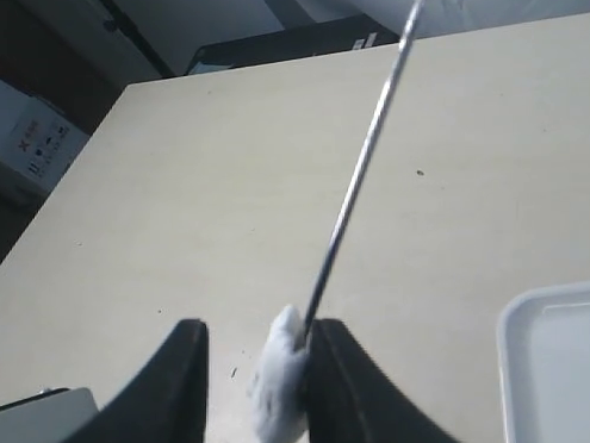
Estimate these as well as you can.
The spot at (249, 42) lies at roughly 133.2 centimetres from the camera.
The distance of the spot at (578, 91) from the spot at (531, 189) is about 10.3 centimetres.
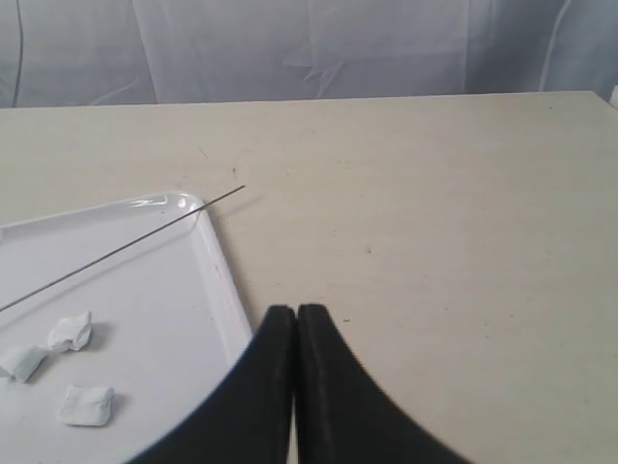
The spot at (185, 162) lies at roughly 55.0 centimetres from the camera.
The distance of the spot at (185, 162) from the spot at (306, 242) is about 19.2 centimetres.
